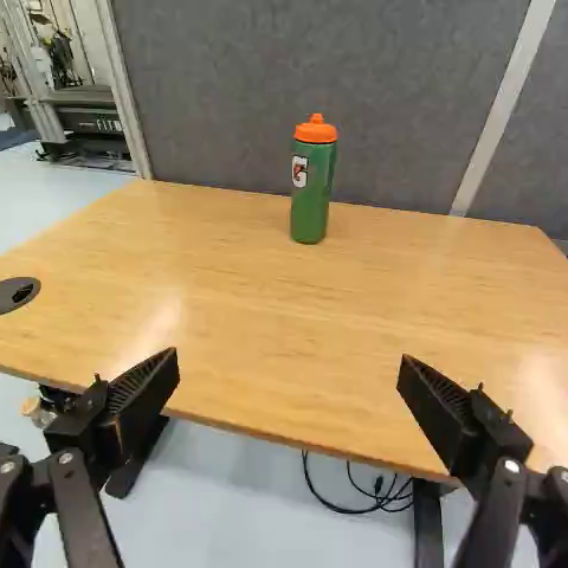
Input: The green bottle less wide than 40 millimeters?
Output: no
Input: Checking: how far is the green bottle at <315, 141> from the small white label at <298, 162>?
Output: approximately 43 millimeters
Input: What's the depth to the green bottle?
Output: approximately 443 millimeters
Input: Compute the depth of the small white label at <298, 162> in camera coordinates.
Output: approximately 470 millimeters
